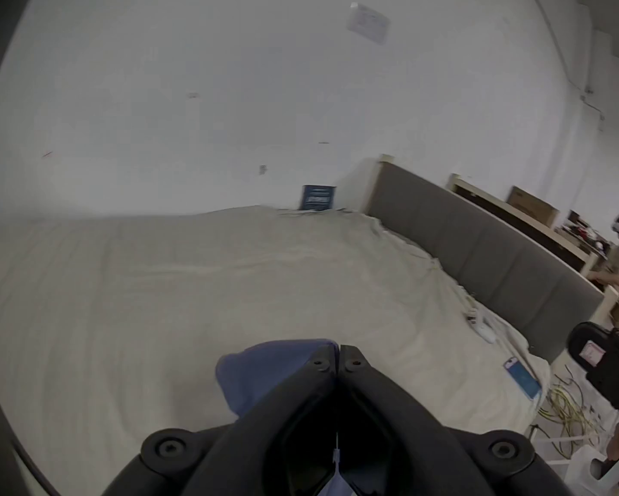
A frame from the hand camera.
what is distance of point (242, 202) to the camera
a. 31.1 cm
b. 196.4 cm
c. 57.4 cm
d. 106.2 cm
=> d
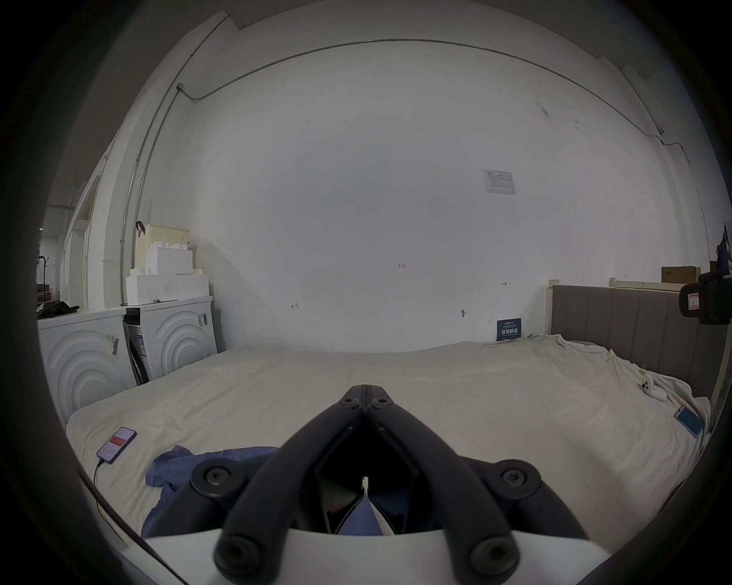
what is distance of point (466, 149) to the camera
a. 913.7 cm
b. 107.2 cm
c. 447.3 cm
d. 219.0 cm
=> b
